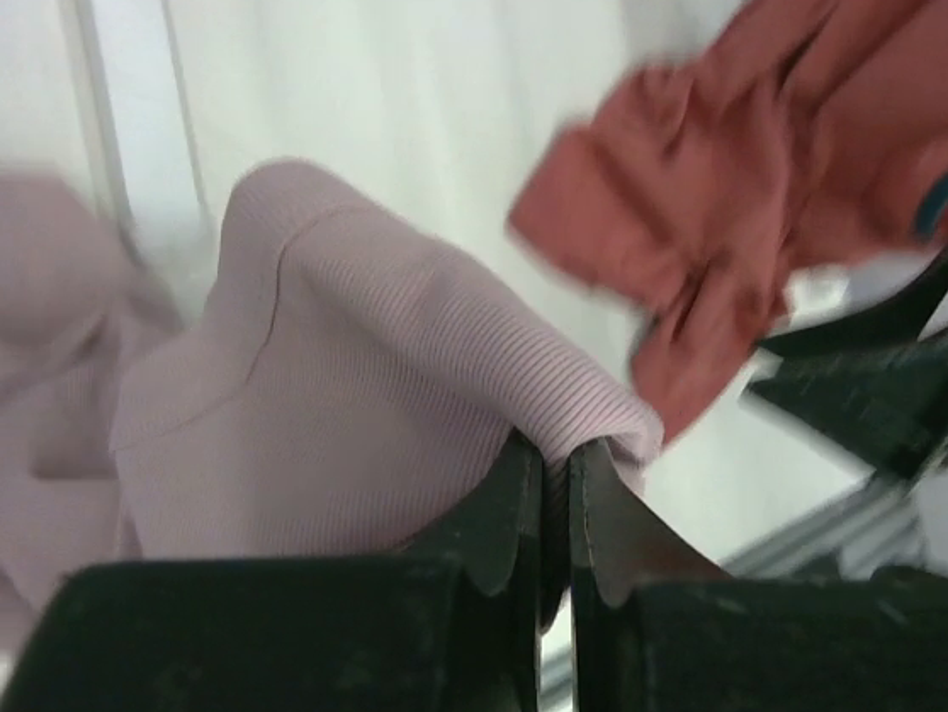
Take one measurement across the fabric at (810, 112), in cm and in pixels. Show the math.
True size ≈ 23.2 cm
Edges: (736, 18), (915, 244)
Size in the image = sqrt((915 - 736)^2 + (244 - 18)^2) = 288 px
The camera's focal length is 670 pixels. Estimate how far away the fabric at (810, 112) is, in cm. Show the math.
Distance from the camera = focal length * true size / size in the image = 670 * 23.2 / 288 = 54.0 cm
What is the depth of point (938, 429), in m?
0.278
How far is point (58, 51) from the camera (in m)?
0.294
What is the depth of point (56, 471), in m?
0.247
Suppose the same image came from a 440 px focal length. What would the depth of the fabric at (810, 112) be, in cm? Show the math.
Distance from the camera = focal length * true size / size in the image = 440 * 23.2 / 288 = 35.4 cm
